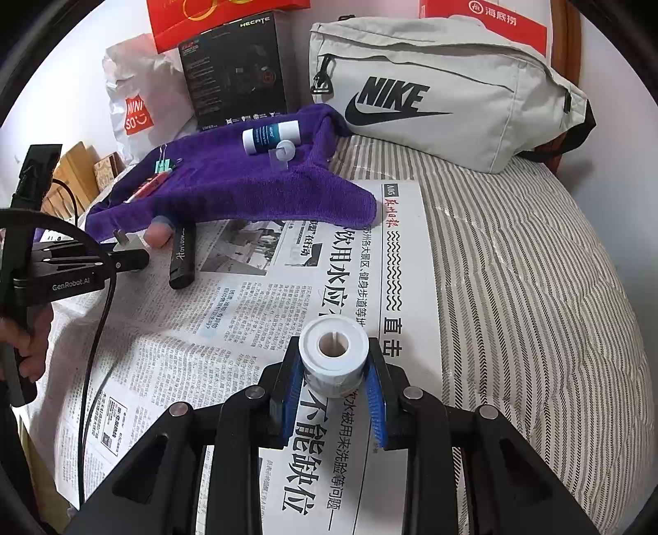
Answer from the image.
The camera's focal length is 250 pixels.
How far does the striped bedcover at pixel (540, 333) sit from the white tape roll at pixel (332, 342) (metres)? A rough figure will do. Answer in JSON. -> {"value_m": 0.14}
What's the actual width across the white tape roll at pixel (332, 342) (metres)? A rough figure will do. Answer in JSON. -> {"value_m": 0.03}
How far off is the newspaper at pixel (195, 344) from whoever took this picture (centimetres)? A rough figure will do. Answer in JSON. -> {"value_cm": 14}
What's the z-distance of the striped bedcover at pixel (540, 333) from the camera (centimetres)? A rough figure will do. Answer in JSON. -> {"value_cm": 13}
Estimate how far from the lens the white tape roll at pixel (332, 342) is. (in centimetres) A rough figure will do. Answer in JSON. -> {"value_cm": 11}
